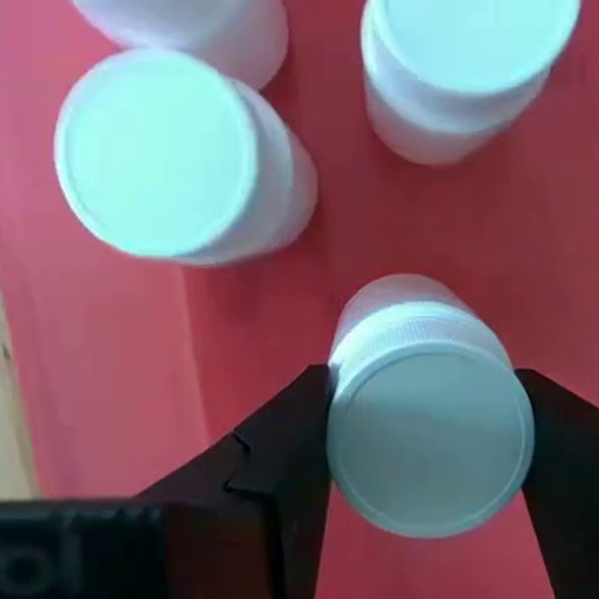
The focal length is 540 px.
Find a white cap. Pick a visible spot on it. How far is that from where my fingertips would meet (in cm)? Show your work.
Where the fingertips would meet: pixel (431, 397), depth: about 11.0 cm
White cap: pixel (431, 415), depth: about 8.7 cm
Forward = object depth - fingertip depth = 8.7 - 11.0 = -2.3 cm
Right of the fingertips: about -0.2 cm
Down from the fingertips: about -0.1 cm
Distance = sqrt(forward^2 + right^2 + down^2) = sqrt((-2.3)^2 + (-0.2)^2 + (-0.1)^2) = 2.3 cm
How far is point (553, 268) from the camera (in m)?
0.168
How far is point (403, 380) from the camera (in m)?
0.086
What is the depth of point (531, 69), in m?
0.093
